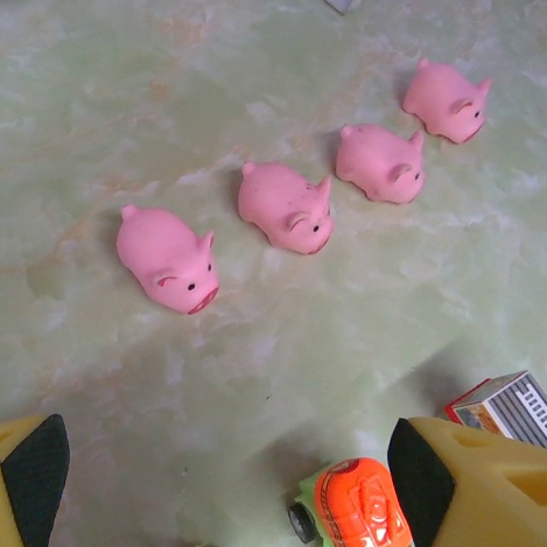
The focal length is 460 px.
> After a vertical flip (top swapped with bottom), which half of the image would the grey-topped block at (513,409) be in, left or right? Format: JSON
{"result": "right"}
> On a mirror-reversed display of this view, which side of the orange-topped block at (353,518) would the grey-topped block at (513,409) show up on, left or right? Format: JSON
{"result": "left"}
